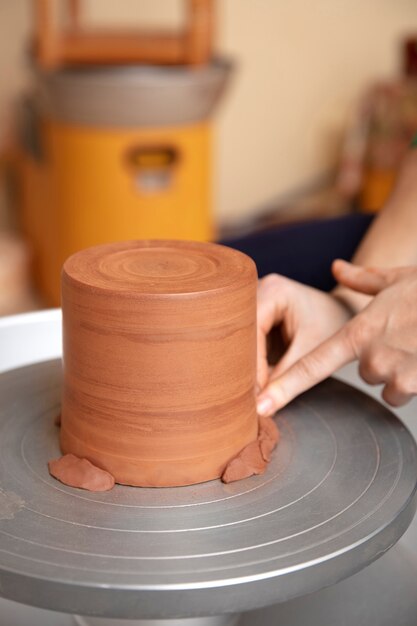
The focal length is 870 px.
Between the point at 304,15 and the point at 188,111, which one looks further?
the point at 304,15

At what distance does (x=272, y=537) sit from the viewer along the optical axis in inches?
28.0

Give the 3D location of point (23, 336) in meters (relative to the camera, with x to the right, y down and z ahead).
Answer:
(-0.23, 0.03, 1.10)

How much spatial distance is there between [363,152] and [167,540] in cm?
286

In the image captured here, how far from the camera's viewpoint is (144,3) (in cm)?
304

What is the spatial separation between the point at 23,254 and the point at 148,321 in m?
2.04

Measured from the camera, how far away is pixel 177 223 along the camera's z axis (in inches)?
102

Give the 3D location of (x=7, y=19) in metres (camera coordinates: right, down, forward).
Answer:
(-0.66, -0.97, 2.86)

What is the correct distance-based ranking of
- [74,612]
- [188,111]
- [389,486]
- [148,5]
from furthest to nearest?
[148,5]
[188,111]
[389,486]
[74,612]

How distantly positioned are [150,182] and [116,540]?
1904 millimetres

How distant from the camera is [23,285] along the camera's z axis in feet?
8.82

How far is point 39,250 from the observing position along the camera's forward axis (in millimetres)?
2754

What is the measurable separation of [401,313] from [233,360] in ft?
0.72

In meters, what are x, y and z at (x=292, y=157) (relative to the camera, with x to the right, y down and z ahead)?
(0.35, -0.65, 3.64)

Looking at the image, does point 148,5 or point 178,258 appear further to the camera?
point 148,5

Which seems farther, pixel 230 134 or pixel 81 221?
pixel 230 134

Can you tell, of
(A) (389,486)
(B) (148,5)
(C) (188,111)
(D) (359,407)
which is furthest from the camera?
(B) (148,5)

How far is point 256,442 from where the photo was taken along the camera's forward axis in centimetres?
83

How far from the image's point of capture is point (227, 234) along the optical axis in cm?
347

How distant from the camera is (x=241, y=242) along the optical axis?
4.41 feet

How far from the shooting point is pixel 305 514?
2.44 feet

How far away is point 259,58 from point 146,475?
290cm

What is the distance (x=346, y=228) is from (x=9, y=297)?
1.48 metres
